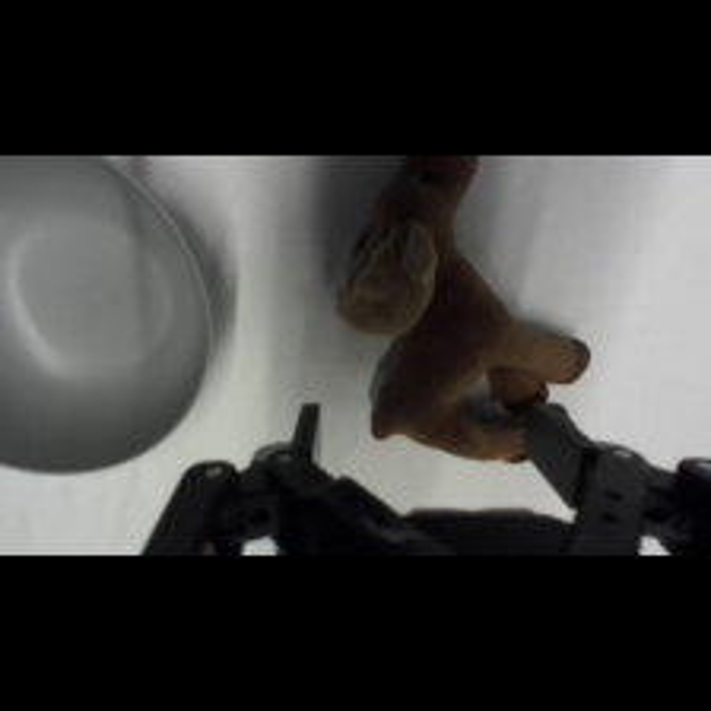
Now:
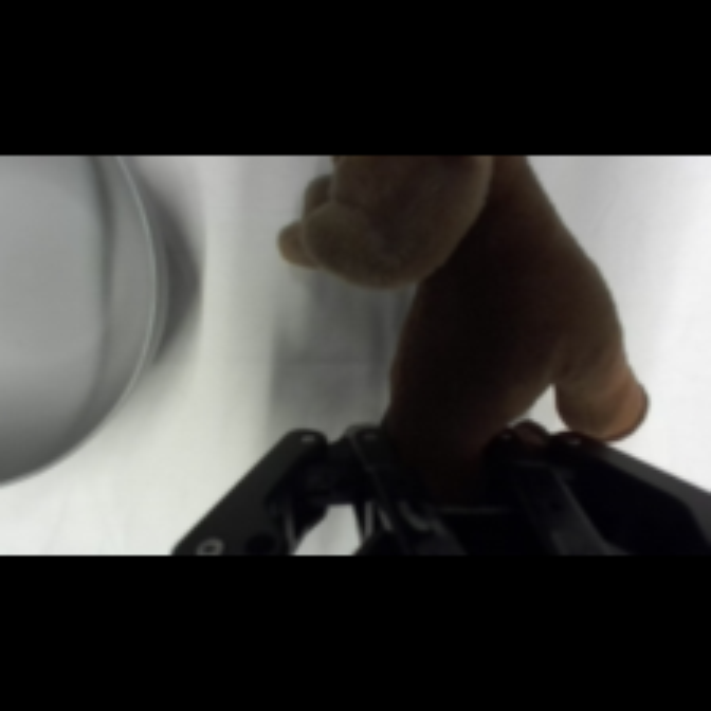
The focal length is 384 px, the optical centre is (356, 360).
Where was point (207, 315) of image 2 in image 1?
[242, 327]
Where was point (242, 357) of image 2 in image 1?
[271, 359]
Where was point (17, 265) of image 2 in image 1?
[88, 290]
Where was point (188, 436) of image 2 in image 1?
[230, 419]
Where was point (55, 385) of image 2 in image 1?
[127, 384]
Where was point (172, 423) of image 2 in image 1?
[217, 410]
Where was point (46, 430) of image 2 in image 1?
[127, 421]
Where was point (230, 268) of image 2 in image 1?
[259, 289]
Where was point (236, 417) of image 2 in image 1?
[267, 405]
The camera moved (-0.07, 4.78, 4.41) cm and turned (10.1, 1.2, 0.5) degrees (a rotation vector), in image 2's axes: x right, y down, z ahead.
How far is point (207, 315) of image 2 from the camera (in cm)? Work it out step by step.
Same point in image 1: (242, 327)
Lens distortion: small
Without the rotation = (242, 327) rotated by (-10.1, -1.2, -0.5) degrees = (233, 396)
Shift in y = 396 - 315 = 81 px
Pixels from centre = 396 - 360 = 36 px
Depth = (focal length * move down - pixels from centre * move ahead) / shift = (384 * 4.78 - 36 * 4.41) / 81 = (1835.52 - 158.76) / 81 = 1676.76 / 81 = 20.7 cm
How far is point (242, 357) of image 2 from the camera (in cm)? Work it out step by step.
Same point in image 1: (271, 359)
Lens distortion: small
Without the rotation = (271, 359) rotated by (-10.1, -1.2, -0.5) degrees = (261, 428)
Shift in y = 428 - 357 = 71 px
Pixels from centre = 428 - 360 = 68 px
Depth = (focal length * move down - pixels from centre * move ahead) / shift = (384 * 4.78 - 68 * 4.41) / 71 = (1835.52 - 299.88) / 71 = 1535.64 / 71 = 21.6 cm
